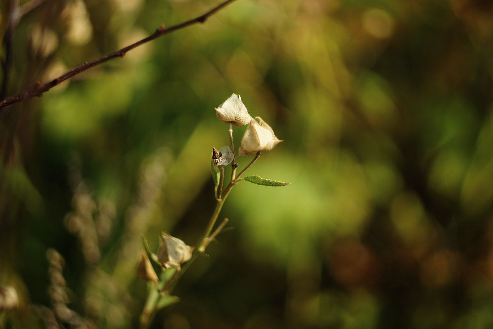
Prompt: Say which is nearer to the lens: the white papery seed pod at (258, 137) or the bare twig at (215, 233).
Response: white papery seed pod

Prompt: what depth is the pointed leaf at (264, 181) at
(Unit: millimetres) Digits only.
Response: 142

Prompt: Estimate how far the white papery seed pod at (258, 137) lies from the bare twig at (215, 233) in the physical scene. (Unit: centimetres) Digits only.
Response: 4.4

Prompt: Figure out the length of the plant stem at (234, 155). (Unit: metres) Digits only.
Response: 0.020

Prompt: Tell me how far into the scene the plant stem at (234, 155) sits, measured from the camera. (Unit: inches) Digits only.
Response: 5.8

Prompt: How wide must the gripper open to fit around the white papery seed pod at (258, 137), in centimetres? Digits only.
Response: 1.4

